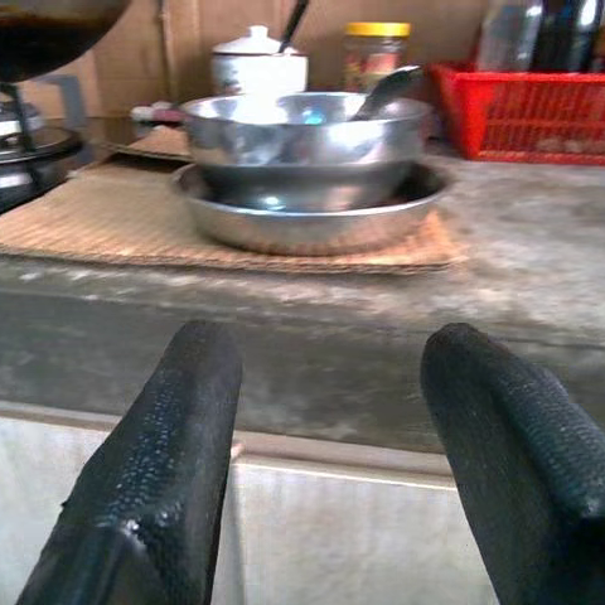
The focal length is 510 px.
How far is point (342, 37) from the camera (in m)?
0.678
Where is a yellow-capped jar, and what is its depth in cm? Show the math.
Location: (374, 44)
Edges: (345, 57), (403, 57)
Size in pixels = 403 - 345 = 58 px
Real size ≈ 6.9 cm
Depth = focal length × real size / size in pixels = 510 × 6.9 / 58 = 60.7 cm
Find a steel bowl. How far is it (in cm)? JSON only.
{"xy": [288, 151], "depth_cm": 25.9}
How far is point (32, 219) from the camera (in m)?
0.317
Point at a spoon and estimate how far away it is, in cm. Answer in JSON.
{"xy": [382, 88], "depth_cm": 27.5}
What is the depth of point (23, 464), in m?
0.323
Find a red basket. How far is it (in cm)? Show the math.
Location: (553, 119)
Edges: (558, 163), (561, 75)
Size in pixels = √((561 - 558)² + (163 - 75)²) = 88 px
Real size ≈ 8.7 cm
Depth = focal length × real size / size in pixels = 510 × 8.7 / 88 = 50.4 cm
